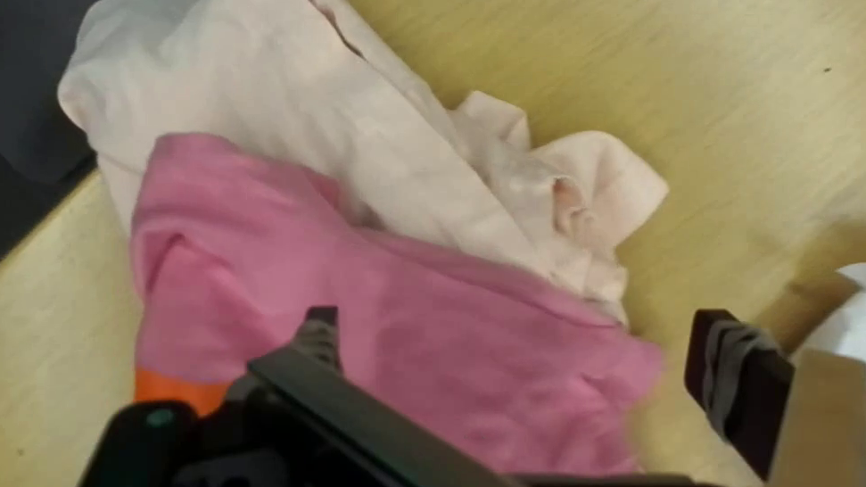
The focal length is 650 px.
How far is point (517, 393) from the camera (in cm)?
19.9
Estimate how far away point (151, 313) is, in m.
0.199
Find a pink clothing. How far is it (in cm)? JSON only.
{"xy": [479, 348], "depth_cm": 19.2}
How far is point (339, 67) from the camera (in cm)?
22.1
